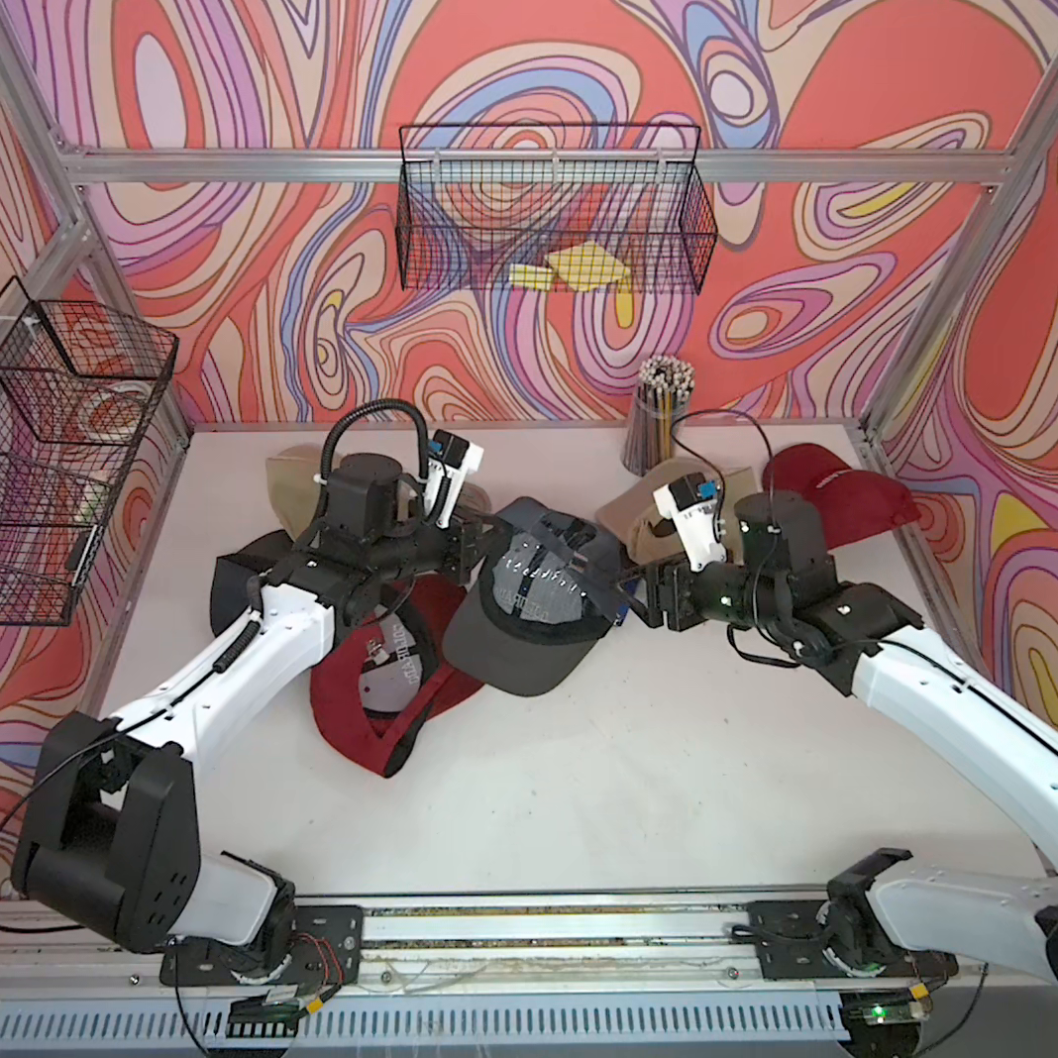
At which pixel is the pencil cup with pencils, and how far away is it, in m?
(660, 404), 1.046 m
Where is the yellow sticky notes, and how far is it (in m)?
(582, 264), 0.923 m
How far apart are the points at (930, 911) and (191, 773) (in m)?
0.574
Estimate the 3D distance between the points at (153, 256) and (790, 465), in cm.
101.6
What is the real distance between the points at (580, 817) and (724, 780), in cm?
18.0
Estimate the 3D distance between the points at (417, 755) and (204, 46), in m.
0.861
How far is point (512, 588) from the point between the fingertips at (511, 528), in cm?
15.0
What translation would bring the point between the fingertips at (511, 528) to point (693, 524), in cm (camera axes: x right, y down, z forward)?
17.8, -0.8, -8.8
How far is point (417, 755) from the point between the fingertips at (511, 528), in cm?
30.8
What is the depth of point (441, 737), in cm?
89.0
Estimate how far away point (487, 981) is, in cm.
74.1
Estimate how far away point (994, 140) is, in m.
0.906
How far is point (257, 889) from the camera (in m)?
0.628
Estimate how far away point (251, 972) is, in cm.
68.3
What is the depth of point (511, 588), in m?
0.931
